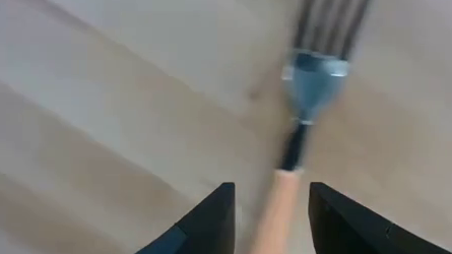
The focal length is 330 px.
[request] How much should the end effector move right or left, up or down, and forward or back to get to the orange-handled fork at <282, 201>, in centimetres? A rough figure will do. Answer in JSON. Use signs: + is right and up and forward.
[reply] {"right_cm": 1, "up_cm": -2, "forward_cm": 4}
